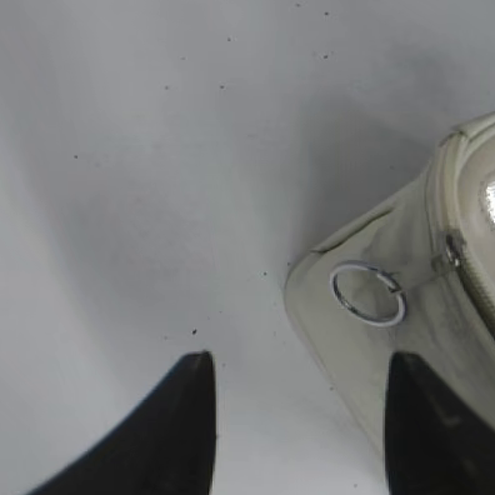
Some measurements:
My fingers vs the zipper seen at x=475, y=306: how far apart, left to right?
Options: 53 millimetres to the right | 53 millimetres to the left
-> 53 millimetres to the right
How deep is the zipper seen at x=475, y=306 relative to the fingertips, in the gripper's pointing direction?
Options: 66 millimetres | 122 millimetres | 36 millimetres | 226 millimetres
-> 66 millimetres
